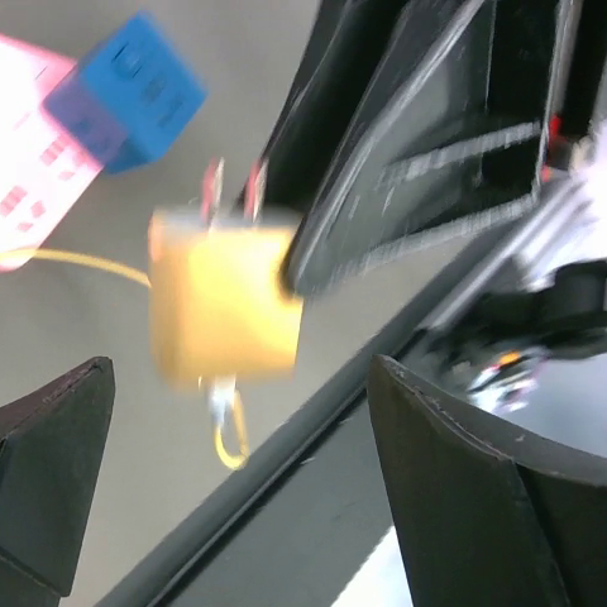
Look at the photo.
### the depth at the pink triangular socket block located at (17,173)? [cm]
Approx. 28.3 cm.

### What advance is still needed to bring the fingertips level with the blue cube socket? [cm]
Approx. 17.4 cm.

### Is the blue cube socket leftwards compared to the claw? Answer yes or no.
Yes.

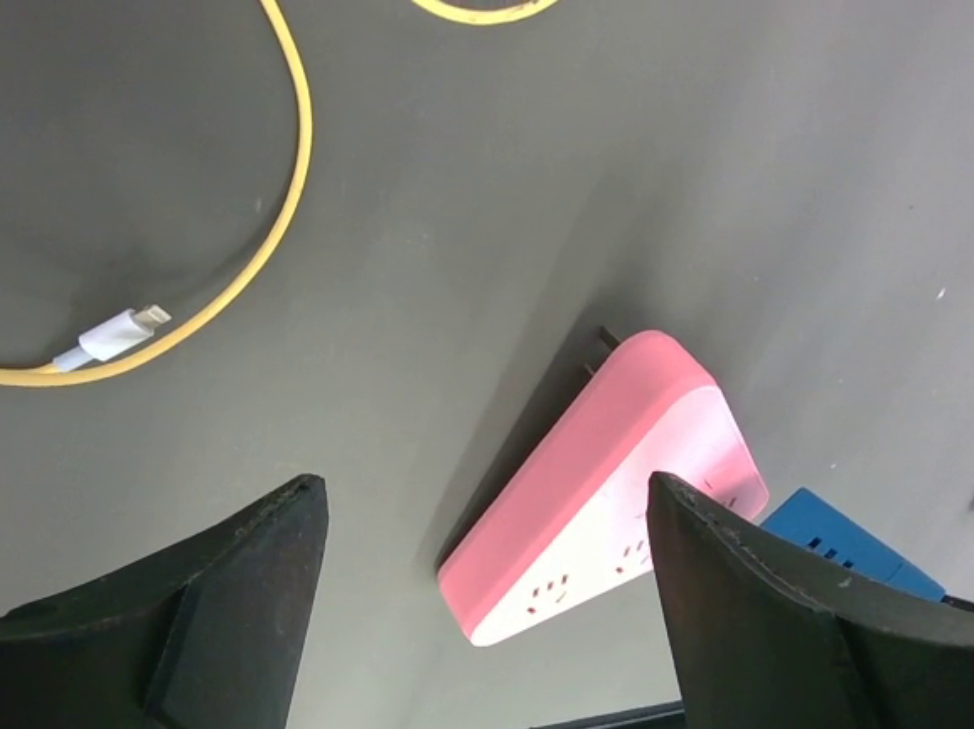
### the depth at the white connector located at (128,329)? [cm]
Approx. 15.9 cm.

### Is the white connector located at (128,329) leftwards compared to the claw? Answer yes or no.
Yes.

